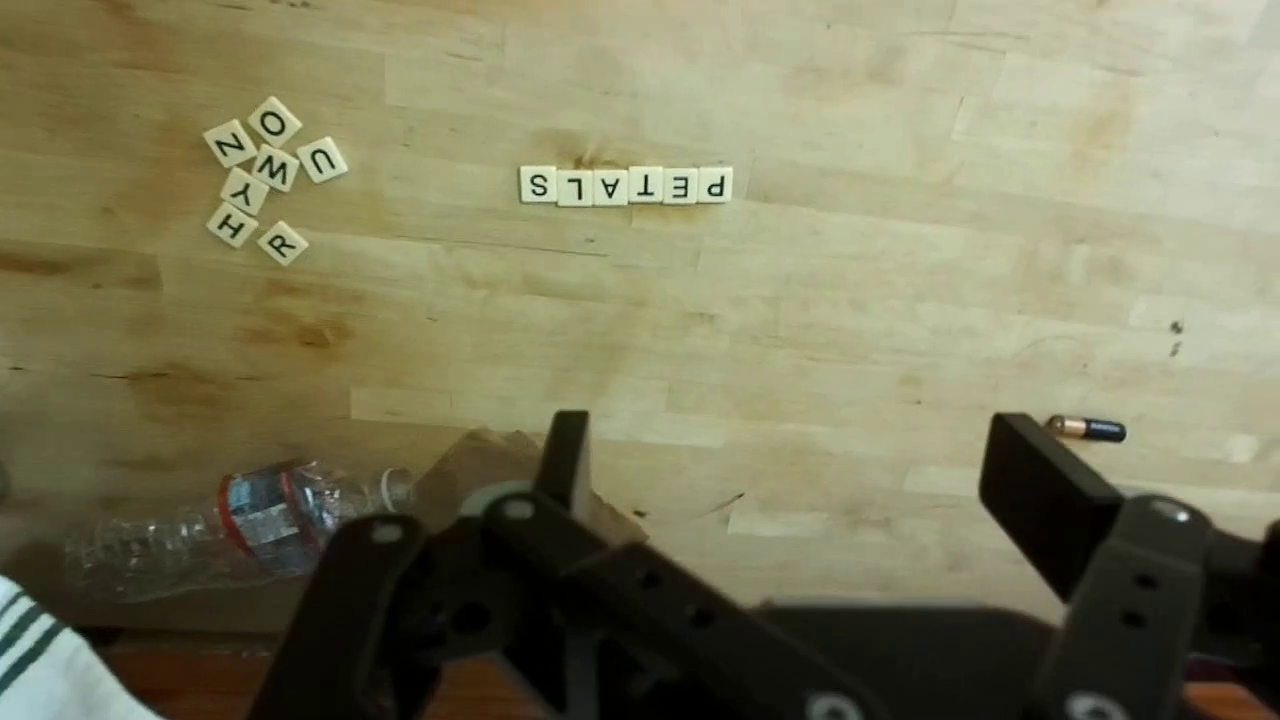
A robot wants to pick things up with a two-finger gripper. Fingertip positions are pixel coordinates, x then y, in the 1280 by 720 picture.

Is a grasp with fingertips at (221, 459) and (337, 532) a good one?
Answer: Yes

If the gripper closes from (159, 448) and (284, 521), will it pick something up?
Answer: No

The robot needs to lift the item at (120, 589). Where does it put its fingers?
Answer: [[194, 477], [324, 552]]

